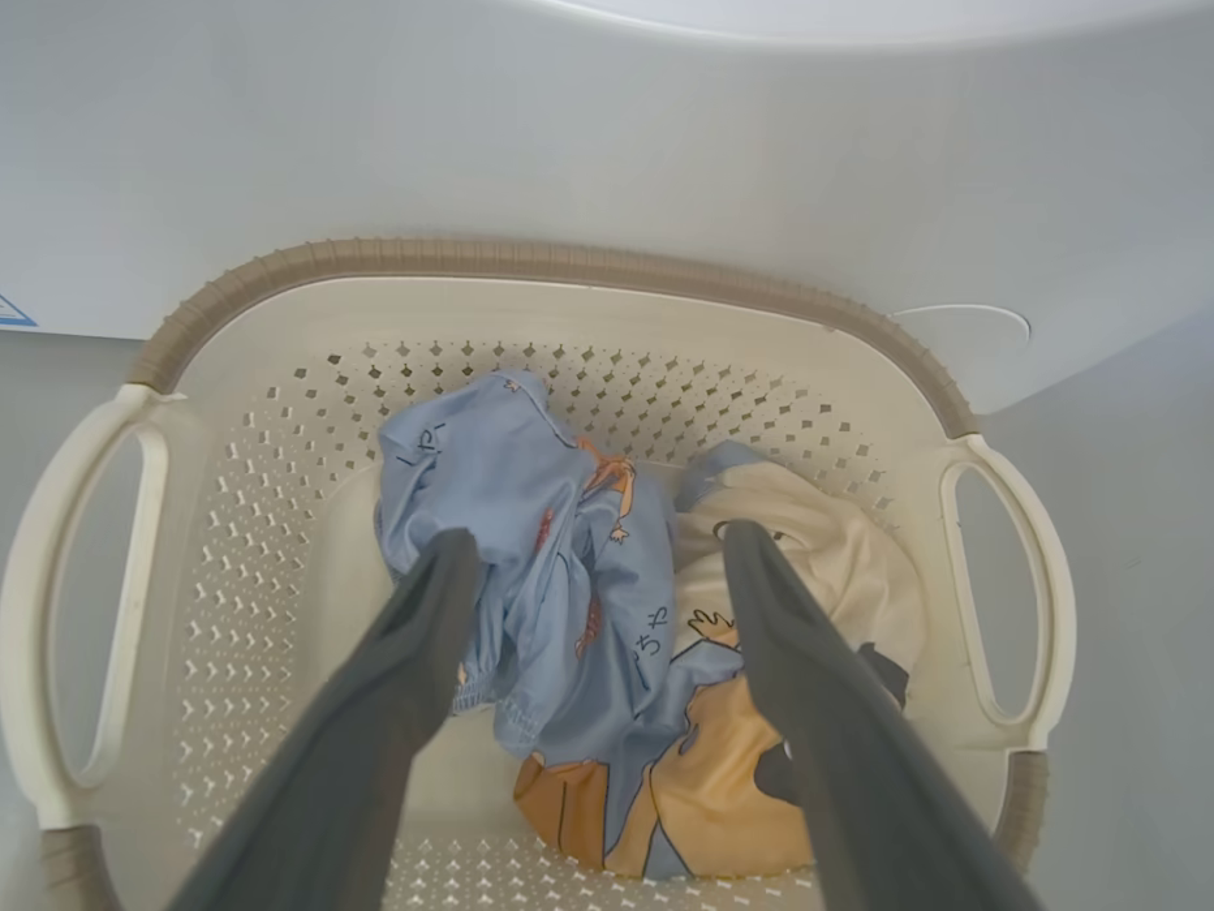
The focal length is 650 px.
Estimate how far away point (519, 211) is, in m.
0.210
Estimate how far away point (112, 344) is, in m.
0.300
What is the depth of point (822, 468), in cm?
29.6
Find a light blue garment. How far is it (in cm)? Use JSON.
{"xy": [490, 469], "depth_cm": 21.7}
